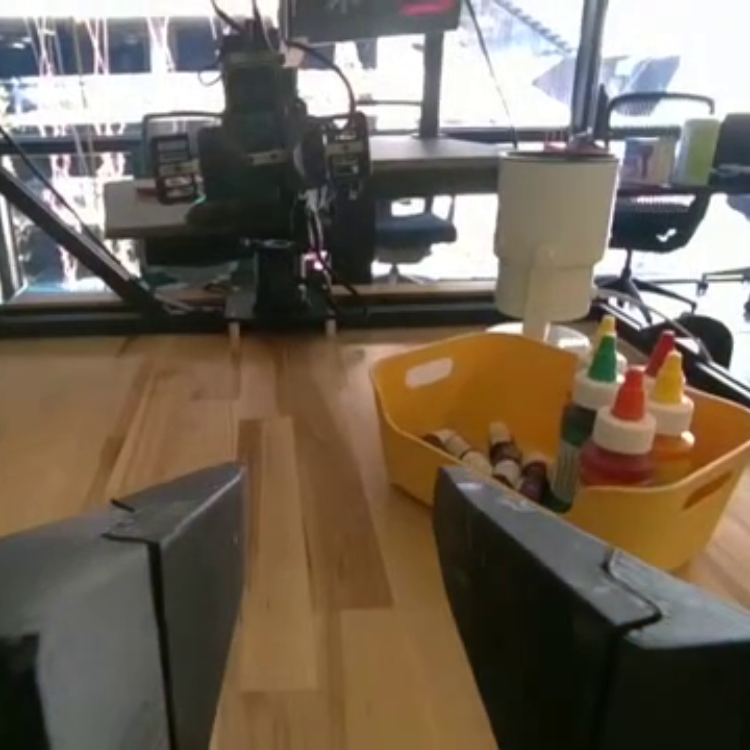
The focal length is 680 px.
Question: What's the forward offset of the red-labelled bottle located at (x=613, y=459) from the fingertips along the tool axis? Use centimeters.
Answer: around 19.7 centimeters

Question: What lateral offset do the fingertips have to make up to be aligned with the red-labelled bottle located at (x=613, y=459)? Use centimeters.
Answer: right 14.9 centimeters

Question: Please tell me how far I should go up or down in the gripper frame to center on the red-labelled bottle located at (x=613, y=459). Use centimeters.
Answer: down 9.7 centimeters

